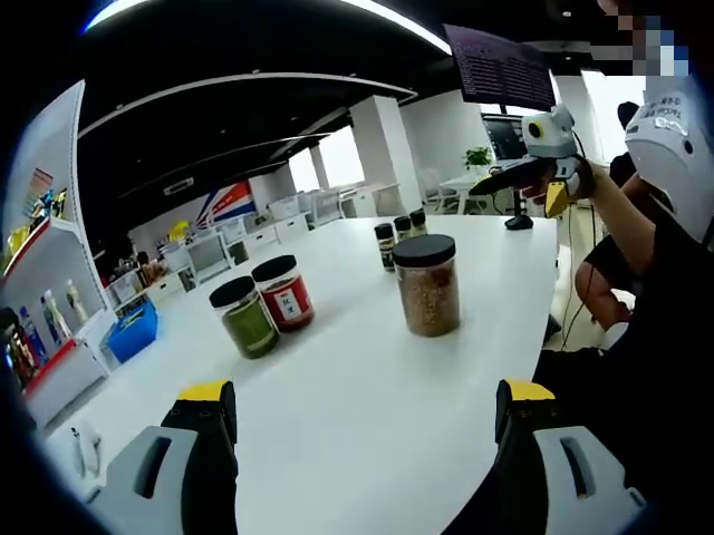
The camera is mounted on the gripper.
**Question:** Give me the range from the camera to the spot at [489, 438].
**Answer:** Roughly 6.1 inches

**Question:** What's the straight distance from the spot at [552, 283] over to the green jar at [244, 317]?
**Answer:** Roughly 20.6 inches

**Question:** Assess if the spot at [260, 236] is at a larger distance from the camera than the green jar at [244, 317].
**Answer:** Yes

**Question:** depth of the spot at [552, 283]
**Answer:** Roughly 12.7 inches

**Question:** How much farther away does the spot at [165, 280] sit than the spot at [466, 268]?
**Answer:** Roughly 47.3 inches

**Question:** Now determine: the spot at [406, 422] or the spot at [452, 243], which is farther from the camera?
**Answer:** The spot at [452, 243]

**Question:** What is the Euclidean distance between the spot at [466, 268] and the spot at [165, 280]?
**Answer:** Roughly 96.5 inches

